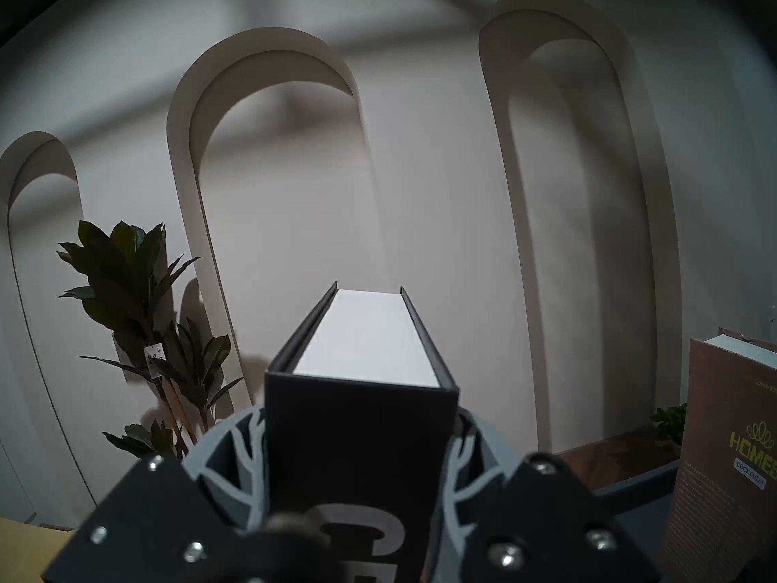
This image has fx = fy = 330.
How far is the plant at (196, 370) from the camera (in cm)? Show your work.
True size ≈ 25.7 cm
Edges: (177, 384), (230, 346)
Size in pixels = √((230 − 177)² + (384 − 346)²) = 65 px
Depth = focal length × true size ÷ size in pixels = 330 × 25.7 ÷ 65 = 130.5 cm
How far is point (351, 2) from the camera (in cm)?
113.4
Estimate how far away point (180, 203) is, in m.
1.289
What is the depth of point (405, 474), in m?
0.090
